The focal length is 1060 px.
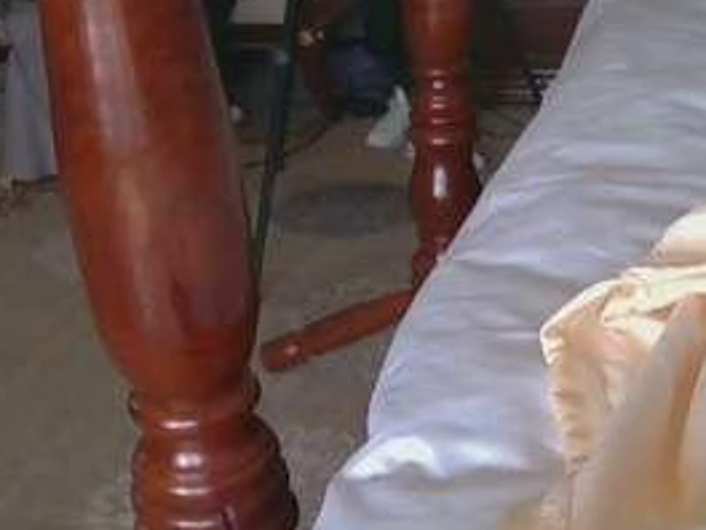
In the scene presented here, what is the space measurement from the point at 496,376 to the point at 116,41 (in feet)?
0.82

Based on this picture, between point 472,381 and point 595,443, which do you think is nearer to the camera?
point 595,443

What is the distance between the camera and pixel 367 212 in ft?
8.14

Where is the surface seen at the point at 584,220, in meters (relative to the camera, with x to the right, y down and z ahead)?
(0.130, -0.025, 0.585)

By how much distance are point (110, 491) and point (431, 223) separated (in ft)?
1.95

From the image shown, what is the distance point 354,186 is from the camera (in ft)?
8.76

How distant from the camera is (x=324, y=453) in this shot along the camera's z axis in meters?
1.53

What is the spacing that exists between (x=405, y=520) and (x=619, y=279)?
16.0 cm

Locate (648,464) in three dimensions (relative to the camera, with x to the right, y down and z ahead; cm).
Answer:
(9.7, 6.5, 33.4)

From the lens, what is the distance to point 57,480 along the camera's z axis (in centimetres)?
154.3

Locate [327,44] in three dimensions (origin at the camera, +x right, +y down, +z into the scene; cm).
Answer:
(-6.6, -65.3, 325.9)

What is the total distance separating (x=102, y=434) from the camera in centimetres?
165.2

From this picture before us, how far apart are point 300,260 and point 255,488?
1600mm

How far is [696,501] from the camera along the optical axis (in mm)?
311

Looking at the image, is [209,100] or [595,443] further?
[209,100]

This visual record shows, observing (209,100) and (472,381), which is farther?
(209,100)

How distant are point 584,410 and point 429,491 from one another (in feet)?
0.24

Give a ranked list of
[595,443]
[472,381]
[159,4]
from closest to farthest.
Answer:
[595,443] → [472,381] → [159,4]

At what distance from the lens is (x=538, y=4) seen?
323.1 cm

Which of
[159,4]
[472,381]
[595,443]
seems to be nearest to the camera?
[595,443]

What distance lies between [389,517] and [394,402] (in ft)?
0.28

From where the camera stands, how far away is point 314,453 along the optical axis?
1.54m

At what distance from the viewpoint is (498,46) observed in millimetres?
3300
